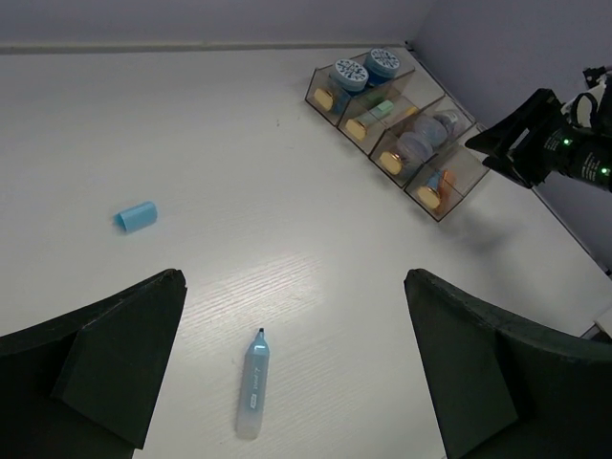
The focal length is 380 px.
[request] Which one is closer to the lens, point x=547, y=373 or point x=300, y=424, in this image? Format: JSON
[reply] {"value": "point x=547, y=373"}
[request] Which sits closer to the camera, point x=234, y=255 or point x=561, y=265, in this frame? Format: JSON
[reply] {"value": "point x=234, y=255"}
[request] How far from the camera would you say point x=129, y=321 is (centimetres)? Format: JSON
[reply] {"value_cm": 10.7}
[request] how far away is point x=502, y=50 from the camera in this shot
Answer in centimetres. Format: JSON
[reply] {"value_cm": 77.4}
